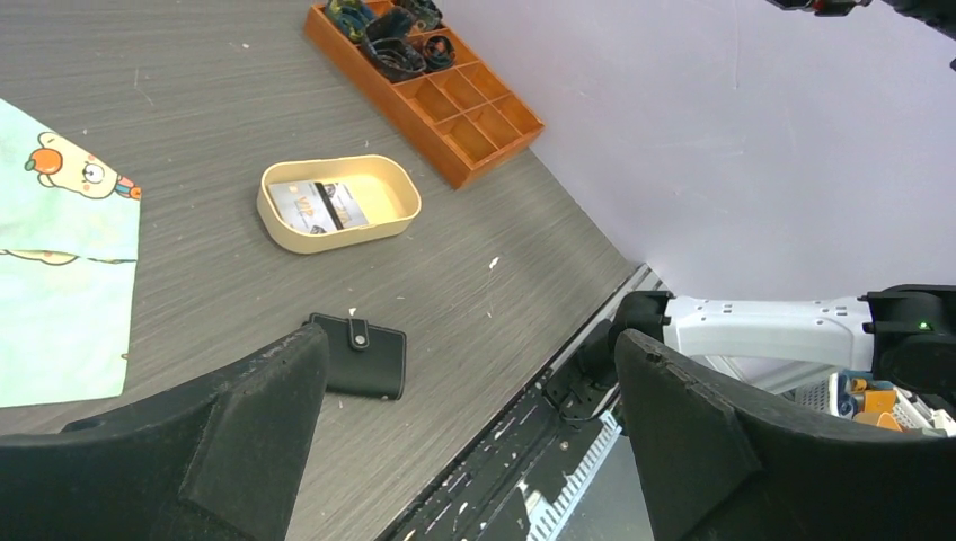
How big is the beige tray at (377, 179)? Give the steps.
Actual size ~ 19.4 cm
Edges: (258, 211), (419, 197)
Size in the image = sqrt((419 - 258)**2 + (211 - 197)**2) = 162 px
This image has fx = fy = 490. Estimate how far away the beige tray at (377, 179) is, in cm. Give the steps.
Distance = focal length * actual size / size in the image = 490 * 19.4 / 162 = 58.7 cm
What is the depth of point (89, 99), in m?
0.504
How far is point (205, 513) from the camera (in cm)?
8.1
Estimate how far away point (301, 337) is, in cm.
12.8
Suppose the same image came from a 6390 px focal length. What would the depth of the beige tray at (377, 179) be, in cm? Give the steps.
Distance = focal length * actual size / size in the image = 6390 * 19.4 / 162 = 765.2 cm
